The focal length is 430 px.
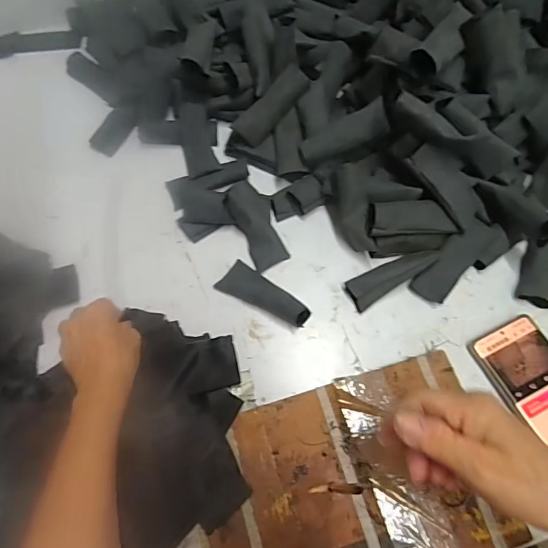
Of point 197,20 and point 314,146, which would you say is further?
point 197,20

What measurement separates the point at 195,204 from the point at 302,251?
0.145 m

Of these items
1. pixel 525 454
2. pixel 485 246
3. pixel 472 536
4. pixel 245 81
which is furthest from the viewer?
pixel 245 81

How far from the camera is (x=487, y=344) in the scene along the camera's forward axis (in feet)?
1.447

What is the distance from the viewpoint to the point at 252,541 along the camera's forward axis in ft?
1.232

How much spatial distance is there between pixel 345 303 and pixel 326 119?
22.1 centimetres

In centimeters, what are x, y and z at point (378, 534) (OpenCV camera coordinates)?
(9.1, 22.8, 37.3)

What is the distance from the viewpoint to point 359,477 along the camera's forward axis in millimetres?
392

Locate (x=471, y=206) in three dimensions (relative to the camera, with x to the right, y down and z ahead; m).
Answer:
(0.225, -0.077, 0.483)

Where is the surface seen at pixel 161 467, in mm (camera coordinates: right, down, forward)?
(-102, 175, 384)

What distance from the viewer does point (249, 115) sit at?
521 mm

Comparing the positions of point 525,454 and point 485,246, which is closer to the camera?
point 525,454

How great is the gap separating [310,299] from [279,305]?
0.145 ft

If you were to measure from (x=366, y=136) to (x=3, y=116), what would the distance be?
52.2cm

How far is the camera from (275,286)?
18.50 inches

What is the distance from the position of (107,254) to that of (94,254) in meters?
0.016

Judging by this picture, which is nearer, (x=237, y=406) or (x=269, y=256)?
(x=237, y=406)

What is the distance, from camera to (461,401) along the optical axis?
260mm

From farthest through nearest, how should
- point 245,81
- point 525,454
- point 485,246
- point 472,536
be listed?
point 245,81
point 485,246
point 472,536
point 525,454

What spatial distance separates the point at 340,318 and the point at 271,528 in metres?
0.213

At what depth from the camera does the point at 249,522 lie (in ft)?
1.250

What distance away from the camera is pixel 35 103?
24.67 inches

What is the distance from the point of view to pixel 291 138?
1.717ft
